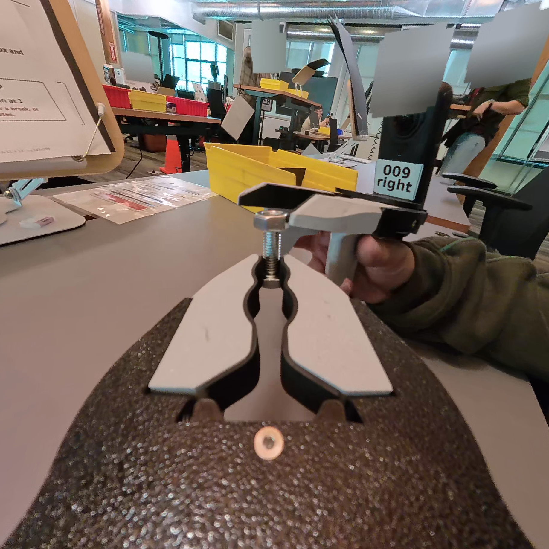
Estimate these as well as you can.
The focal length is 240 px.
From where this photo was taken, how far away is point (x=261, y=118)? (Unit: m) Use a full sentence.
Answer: In this image, the depth of point (x=261, y=118) is roughly 4.096 m.
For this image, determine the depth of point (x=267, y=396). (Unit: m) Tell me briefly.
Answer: Along the camera's viewing axis, point (x=267, y=396) is 0.183 m out.
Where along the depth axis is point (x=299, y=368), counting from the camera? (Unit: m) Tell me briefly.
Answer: The range from the camera to point (x=299, y=368) is 0.068 m.
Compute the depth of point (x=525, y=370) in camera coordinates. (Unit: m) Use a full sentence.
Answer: From the viewpoint of this photo, point (x=525, y=370) is 0.241 m away.
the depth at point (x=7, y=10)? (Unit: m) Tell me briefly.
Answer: The picture puts point (x=7, y=10) at a depth of 0.245 m.
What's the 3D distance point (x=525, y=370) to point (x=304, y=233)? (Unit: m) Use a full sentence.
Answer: Measured in 3D, the distance from point (x=525, y=370) to point (x=304, y=233) is 0.260 m.
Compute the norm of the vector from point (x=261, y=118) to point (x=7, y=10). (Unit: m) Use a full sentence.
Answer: Point (x=7, y=10) lies at a distance from point (x=261, y=118) of about 4.517 m.
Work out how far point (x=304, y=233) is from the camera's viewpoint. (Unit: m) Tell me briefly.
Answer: The depth of point (x=304, y=233) is 0.198 m.
